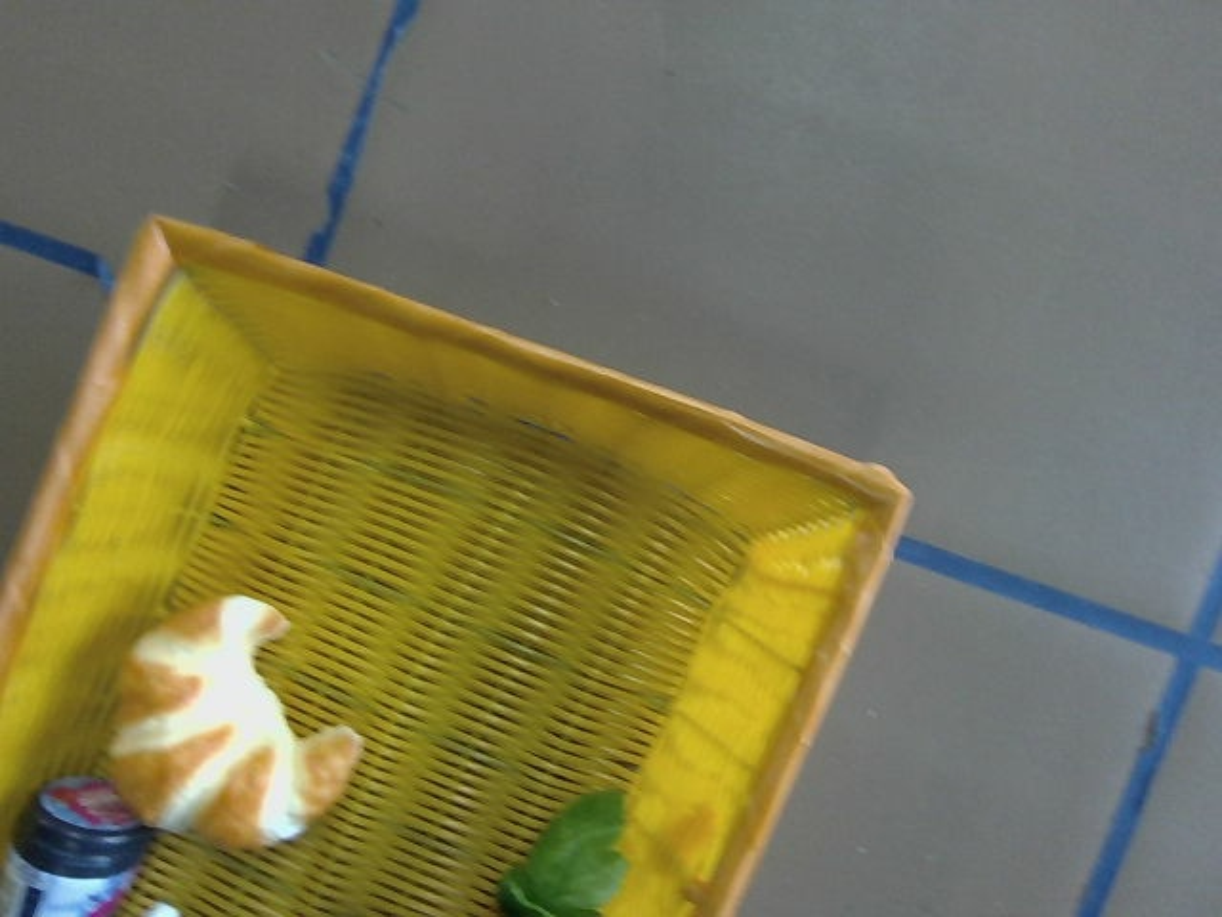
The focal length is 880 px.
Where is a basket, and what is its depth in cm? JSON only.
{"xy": [558, 577], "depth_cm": 36.3}
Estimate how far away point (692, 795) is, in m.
0.34
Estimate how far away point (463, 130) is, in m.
0.38
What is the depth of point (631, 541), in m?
0.36
